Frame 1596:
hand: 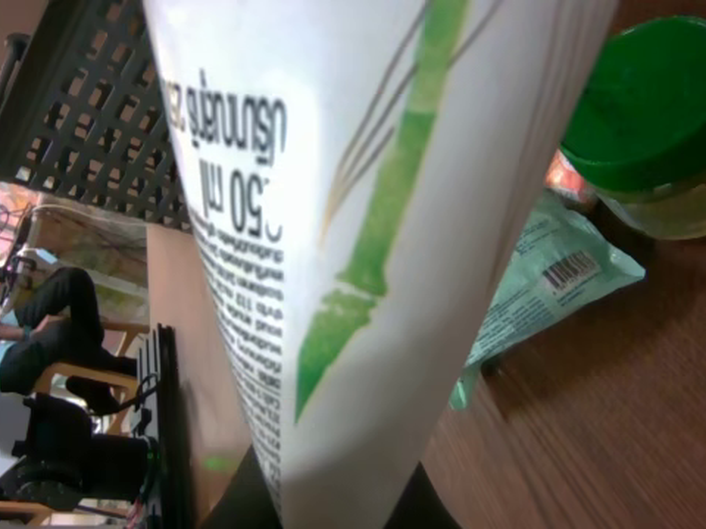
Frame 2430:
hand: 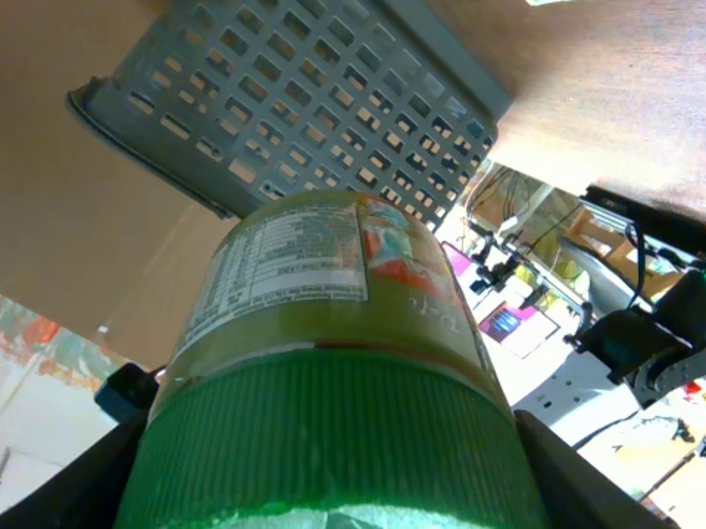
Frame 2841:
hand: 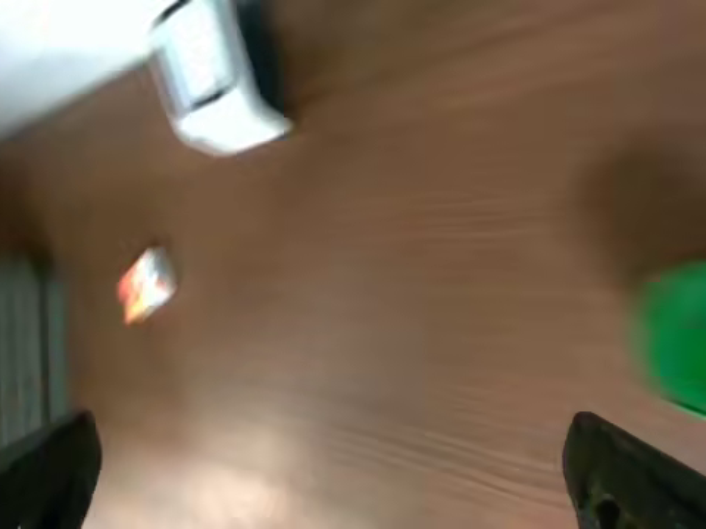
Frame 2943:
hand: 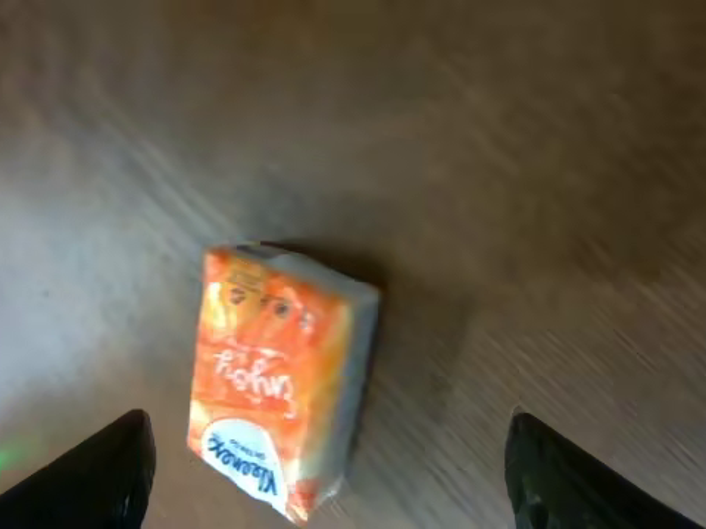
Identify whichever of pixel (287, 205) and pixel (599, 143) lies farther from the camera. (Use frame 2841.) pixel (287, 205)
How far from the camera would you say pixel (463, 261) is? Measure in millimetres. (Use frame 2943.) 132 mm
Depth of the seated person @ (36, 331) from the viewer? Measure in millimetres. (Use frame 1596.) 1663 mm
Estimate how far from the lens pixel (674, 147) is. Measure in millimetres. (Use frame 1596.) 182 mm
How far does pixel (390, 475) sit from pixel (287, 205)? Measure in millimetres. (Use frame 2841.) 251 mm
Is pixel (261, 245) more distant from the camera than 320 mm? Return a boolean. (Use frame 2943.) false
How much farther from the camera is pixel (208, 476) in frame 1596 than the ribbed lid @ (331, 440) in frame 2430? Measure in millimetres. 402 mm
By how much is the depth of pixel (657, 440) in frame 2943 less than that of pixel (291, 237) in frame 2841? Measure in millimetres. 327 mm
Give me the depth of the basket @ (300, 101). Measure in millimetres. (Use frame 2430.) 462 mm
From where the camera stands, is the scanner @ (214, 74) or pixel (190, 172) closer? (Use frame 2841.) the scanner @ (214, 74)
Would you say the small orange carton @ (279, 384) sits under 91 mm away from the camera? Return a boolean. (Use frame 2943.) false
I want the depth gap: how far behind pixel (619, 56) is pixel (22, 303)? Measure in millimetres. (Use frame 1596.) 1576 mm
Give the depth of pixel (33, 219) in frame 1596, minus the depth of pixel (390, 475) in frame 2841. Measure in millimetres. 1776 mm
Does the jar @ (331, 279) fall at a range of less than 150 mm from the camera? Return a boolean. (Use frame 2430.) true
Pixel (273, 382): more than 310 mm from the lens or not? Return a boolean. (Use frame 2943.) false
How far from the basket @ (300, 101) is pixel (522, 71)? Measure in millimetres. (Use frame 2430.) 211 mm
